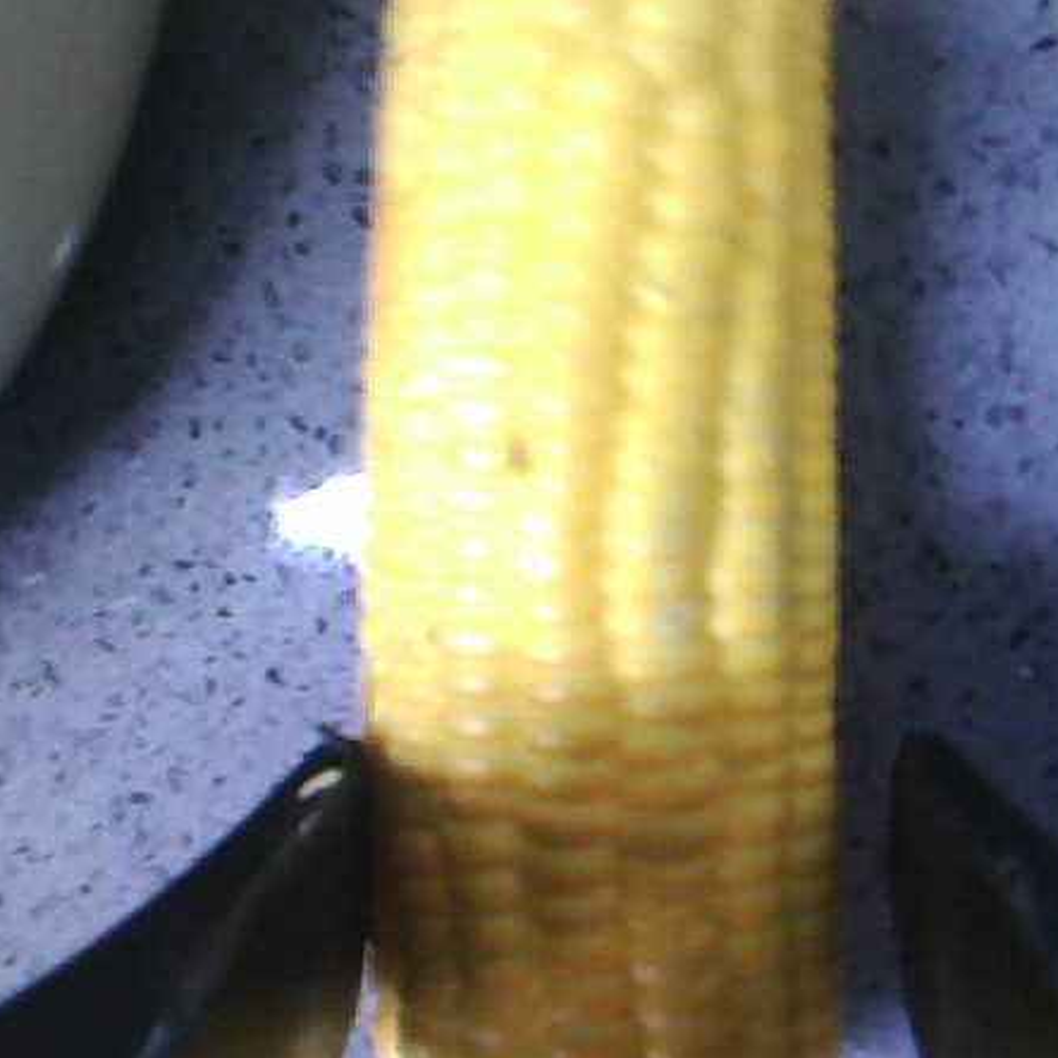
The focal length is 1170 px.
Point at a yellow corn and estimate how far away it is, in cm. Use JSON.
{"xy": [598, 636], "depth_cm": 9.3}
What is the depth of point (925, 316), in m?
0.13
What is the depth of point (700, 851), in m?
0.10
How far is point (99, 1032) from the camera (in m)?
0.07
